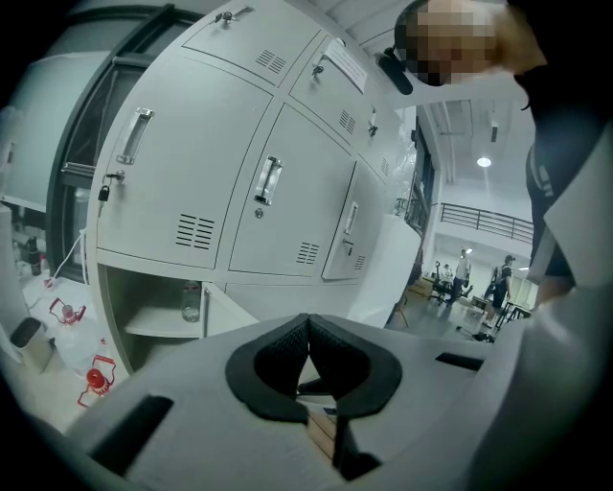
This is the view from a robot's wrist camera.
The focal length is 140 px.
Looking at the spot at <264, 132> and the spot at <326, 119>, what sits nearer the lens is the spot at <264, 132>.
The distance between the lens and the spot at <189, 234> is 23.7 centimeters.
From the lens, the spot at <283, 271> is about 38.8 centimeters away.
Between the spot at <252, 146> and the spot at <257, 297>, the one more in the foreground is the spot at <252, 146>.
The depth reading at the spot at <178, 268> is 23.6 centimeters.
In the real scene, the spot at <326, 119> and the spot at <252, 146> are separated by 24.4 centimeters, point to point.
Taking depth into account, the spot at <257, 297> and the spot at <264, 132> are 40.2 centimeters apart.
